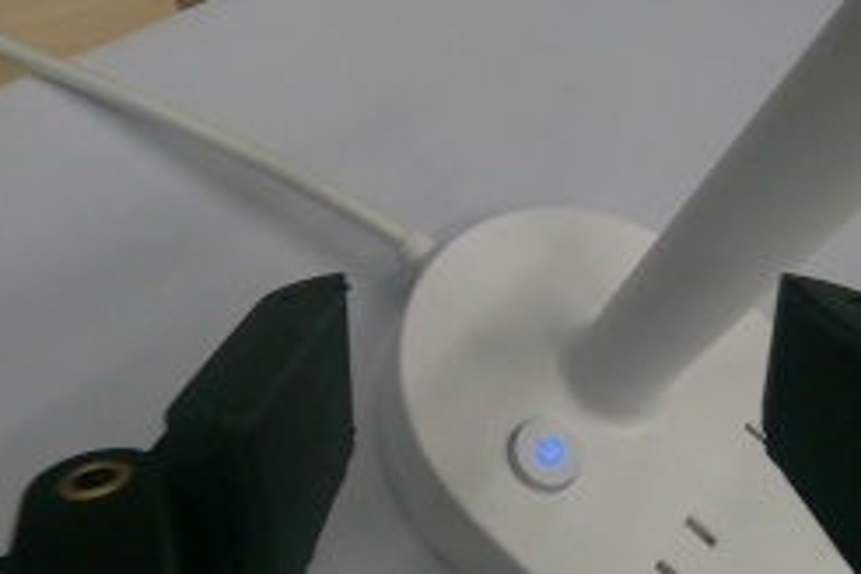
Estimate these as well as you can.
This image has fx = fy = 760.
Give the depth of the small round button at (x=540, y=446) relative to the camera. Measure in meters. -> About 0.162 m
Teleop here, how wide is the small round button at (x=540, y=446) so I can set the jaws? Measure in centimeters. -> About 1.5 cm
